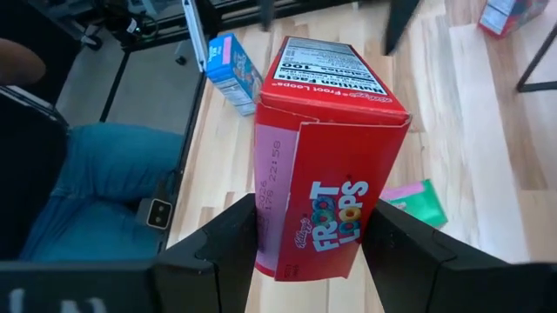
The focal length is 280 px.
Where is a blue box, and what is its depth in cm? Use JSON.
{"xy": [232, 74], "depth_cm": 41.9}
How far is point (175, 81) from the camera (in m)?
2.02
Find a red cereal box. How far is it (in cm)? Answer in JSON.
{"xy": [333, 118], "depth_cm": 7.2}
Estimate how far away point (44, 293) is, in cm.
3.6
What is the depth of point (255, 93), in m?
0.49
